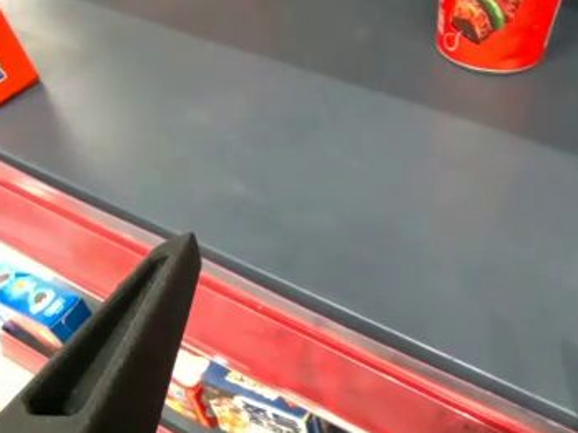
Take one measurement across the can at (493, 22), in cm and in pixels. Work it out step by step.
Actual size: about 6.7 cm
Opposite edges: (437, 22), (552, 22)
Size in the image = 552 - 437 = 115 px
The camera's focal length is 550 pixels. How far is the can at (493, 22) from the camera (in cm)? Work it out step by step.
Depth = focal length * actual size / size in the image = 550 * 6.7 / 115 = 32.0 cm
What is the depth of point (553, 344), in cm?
22.5
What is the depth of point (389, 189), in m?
0.273
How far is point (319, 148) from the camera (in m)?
0.289
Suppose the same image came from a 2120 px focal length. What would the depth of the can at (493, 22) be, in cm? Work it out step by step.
Depth = focal length * actual size / size in the image = 2120 * 6.7 / 115 = 123.5 cm
